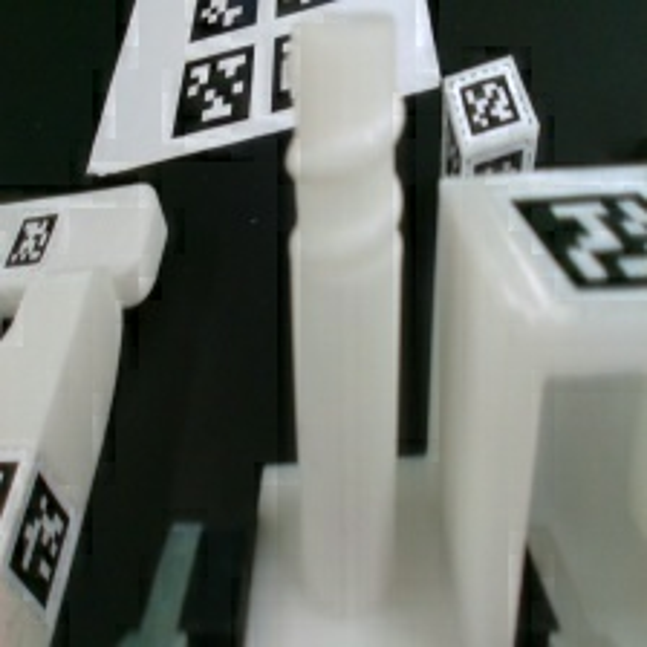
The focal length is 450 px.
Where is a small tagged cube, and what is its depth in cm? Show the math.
Location: (489, 125)
Edge pixels: (443, 116), (535, 116)
Size in pixels = 535 - 443 = 92 px
True size: about 3.5 cm
Distance from the camera = focal length * true size / size in pixels = 450 * 3.5 / 92 = 17.1 cm
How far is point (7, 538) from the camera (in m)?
0.146
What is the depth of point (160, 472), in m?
0.182
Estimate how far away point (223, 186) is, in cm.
24.6
